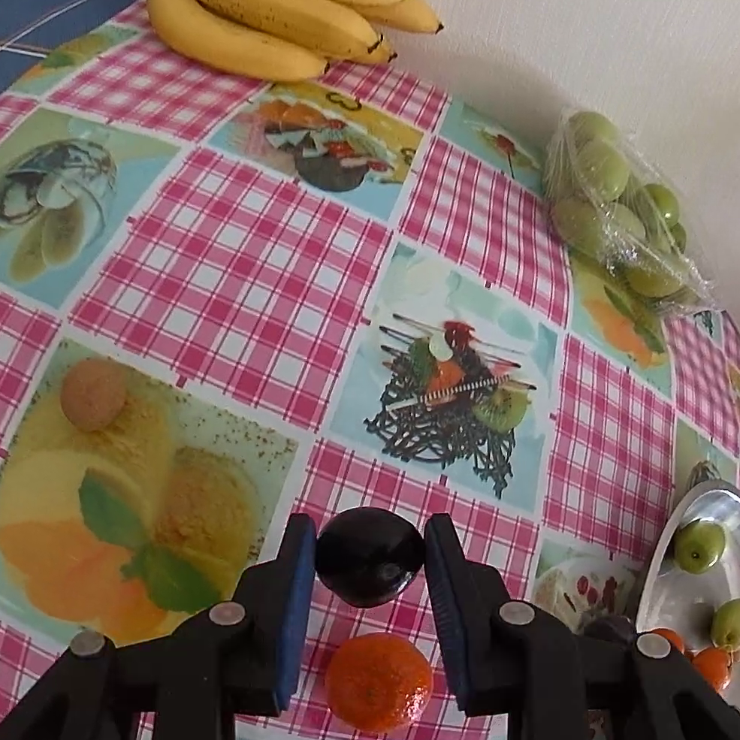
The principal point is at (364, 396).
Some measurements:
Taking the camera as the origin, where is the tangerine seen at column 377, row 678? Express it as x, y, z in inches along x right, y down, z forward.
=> [0.2, 3.7, 5.6]
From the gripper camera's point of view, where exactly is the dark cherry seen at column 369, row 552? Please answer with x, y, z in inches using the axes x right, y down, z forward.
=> [0.0, 1.4, 4.5]
